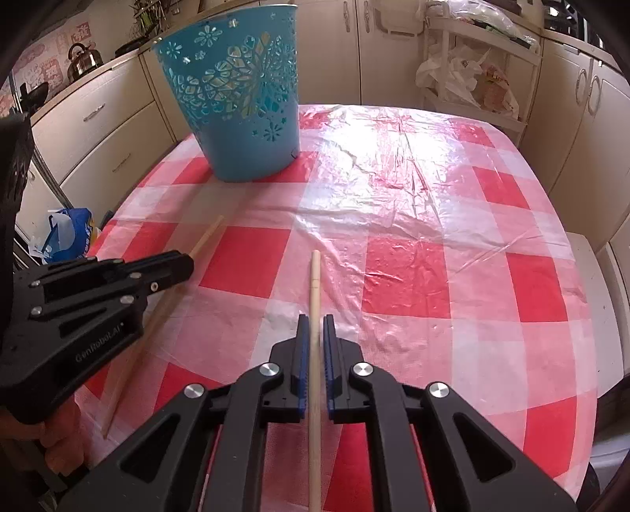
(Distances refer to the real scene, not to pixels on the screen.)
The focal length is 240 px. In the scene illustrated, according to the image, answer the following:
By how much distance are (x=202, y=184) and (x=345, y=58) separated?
886 millimetres

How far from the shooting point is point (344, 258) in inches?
6.17

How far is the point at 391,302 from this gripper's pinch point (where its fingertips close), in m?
0.045

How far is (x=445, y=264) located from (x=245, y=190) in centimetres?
18.0

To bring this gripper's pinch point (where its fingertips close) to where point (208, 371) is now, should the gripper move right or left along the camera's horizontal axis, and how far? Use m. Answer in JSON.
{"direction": "left", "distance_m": 0.064}

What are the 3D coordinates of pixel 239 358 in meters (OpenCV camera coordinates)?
(-0.043, 0.053, 0.125)

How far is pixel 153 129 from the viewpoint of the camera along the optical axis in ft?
3.267

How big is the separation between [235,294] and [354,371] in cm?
10.0

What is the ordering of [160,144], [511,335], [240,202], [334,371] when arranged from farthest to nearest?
[160,144], [240,202], [511,335], [334,371]

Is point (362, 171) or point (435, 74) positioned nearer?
point (362, 171)

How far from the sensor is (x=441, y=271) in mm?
143

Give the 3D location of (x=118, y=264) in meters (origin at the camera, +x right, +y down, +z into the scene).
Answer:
(-0.125, 0.000, 0.115)

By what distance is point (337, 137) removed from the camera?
9.84 inches

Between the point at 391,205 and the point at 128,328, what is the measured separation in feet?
0.618

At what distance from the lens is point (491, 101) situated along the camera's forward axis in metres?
0.537

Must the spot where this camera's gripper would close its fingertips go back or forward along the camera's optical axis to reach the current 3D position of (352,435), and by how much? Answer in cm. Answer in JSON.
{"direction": "back", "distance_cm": 3.3}

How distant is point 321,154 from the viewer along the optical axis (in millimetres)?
231

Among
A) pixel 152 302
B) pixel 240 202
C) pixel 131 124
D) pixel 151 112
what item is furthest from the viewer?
pixel 151 112

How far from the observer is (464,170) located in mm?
199

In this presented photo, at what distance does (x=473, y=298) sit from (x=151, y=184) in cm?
35.7

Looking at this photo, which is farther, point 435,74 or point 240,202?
point 435,74

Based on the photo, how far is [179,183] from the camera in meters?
0.235

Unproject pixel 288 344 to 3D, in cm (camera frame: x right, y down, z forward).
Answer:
(-1.2, 3.4, 9.8)

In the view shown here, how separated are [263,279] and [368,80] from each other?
983 millimetres

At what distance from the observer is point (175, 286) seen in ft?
0.517

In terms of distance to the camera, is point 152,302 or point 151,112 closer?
point 152,302

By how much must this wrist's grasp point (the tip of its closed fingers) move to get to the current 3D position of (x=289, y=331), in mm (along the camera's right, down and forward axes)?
(-17, 1, 3)
